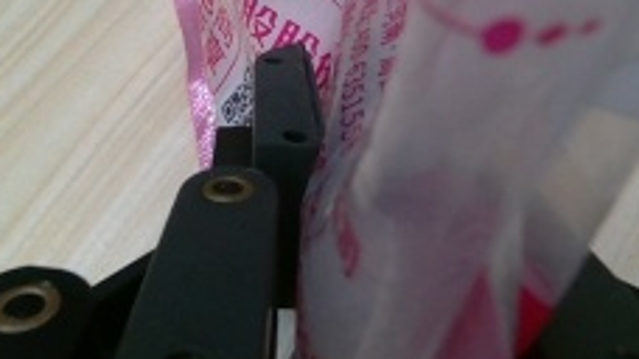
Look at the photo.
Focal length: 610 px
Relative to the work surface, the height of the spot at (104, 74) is 0 inches.
